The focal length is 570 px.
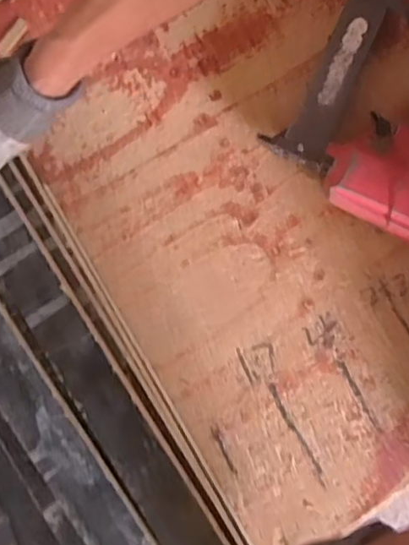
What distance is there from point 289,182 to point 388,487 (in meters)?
0.337

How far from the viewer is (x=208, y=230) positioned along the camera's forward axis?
2.038 feet

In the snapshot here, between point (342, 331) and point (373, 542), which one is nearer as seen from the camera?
point (373, 542)

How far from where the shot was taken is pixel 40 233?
1.924 ft

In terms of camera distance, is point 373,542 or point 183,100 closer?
point 373,542

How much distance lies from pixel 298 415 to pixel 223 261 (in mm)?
180

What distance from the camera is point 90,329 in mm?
572

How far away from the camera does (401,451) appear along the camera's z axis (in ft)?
2.001

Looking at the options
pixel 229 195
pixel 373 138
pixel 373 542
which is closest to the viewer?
pixel 373 542

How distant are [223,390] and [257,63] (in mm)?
363

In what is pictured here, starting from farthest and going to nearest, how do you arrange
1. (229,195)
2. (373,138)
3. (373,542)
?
1. (229,195)
2. (373,138)
3. (373,542)

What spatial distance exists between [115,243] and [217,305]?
12.9 centimetres

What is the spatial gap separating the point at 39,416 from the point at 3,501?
0.107 m

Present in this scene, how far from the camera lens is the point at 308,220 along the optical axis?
61.6cm

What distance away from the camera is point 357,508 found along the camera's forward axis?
2.010 ft

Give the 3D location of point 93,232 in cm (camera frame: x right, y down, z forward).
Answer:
(-11.6, -4.8, 62.9)

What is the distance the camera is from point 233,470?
62.4 cm

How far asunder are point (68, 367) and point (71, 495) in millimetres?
114

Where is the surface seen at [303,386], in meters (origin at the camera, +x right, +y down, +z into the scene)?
(0.109, 0.117, 0.617)

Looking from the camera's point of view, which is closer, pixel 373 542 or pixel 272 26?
pixel 373 542

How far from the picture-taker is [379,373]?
0.615m

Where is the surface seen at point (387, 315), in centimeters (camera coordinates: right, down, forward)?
(20.7, 4.6, 62.6)

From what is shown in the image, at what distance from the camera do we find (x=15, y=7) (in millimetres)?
640
